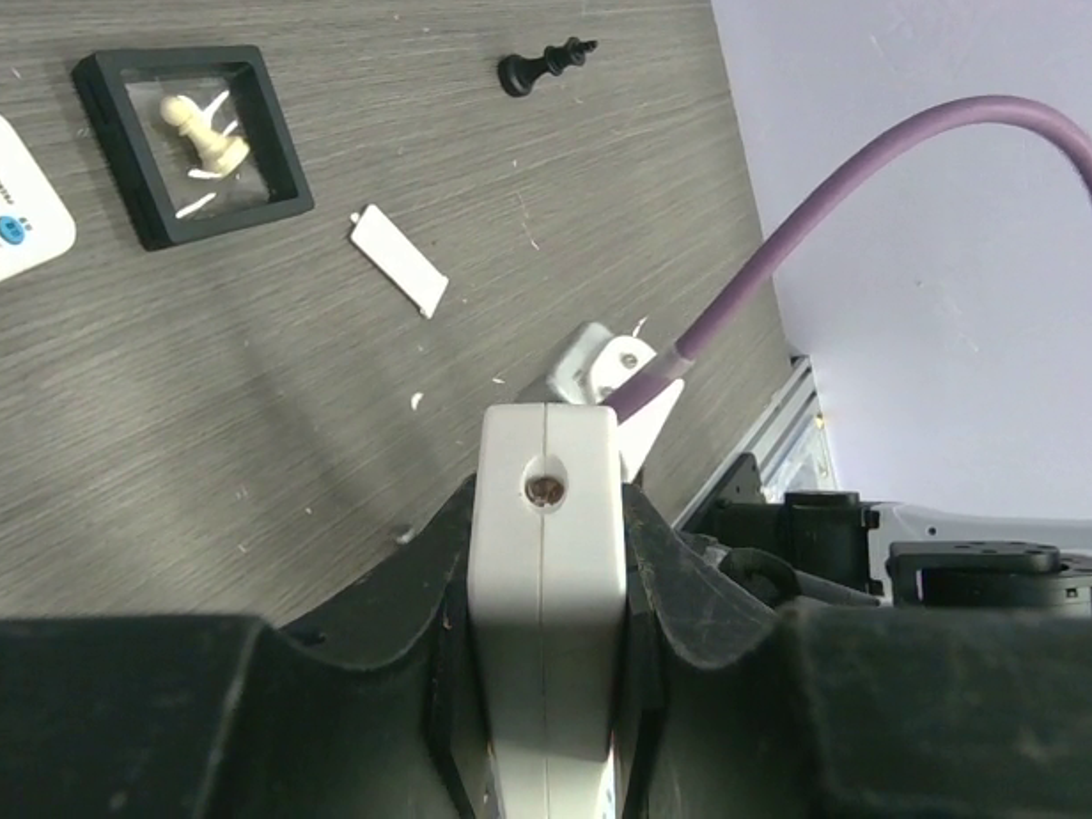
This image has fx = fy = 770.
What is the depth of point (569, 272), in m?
0.514
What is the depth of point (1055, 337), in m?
0.724
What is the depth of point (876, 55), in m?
0.701
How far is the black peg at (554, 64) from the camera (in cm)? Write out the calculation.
Actual size ≈ 5.5 cm
Edges: (500, 80), (585, 56)
Size in the image = √((585 − 500)² + (80 − 56)²) = 88 px
Depth = focal length × actual size / size in the image = 770 × 5.5 / 88 = 48.1 cm
